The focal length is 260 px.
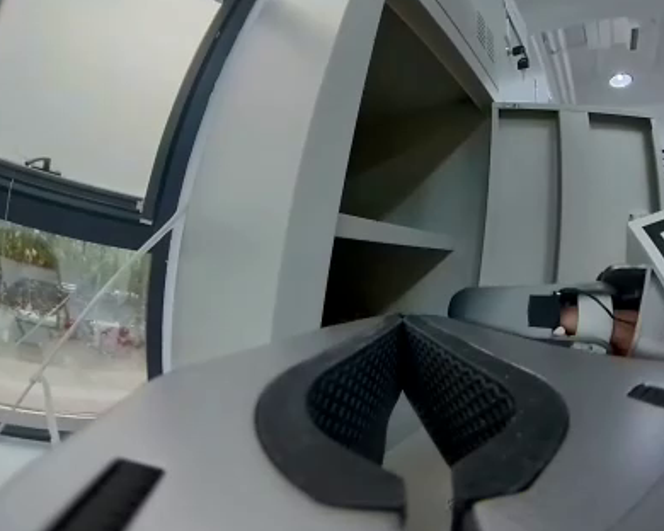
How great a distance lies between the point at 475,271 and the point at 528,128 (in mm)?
227

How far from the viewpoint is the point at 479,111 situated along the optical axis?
30.6 cm

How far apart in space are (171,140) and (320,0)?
2.134ft

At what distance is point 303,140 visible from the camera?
127mm

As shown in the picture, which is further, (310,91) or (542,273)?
(542,273)

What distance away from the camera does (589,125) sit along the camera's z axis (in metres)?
0.202

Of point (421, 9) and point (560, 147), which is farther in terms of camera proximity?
point (560, 147)

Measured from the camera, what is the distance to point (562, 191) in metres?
0.234

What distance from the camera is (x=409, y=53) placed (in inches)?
9.13

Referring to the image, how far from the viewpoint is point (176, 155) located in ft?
2.086

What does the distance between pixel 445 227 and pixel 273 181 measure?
11.77 inches

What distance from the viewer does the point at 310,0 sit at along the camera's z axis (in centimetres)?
16.6

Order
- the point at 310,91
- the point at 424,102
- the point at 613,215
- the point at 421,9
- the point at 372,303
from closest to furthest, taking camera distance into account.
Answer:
the point at 310,91 → the point at 421,9 → the point at 613,215 → the point at 424,102 → the point at 372,303

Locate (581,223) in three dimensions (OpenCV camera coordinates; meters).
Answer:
(0.311, -0.035, 0.228)

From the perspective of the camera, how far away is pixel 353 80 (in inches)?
5.18

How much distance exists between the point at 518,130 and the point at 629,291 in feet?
0.990

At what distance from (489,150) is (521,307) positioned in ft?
0.926

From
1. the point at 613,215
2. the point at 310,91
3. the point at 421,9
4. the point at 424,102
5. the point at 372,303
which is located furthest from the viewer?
the point at 372,303

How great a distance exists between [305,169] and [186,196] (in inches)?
26.37

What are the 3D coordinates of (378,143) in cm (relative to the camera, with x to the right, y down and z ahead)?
(9.0, -25.1, 48.6)

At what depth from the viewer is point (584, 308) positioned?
0.330ft

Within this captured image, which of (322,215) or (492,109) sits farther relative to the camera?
(492,109)

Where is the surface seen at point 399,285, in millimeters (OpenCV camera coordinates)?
(113, 36, 437)
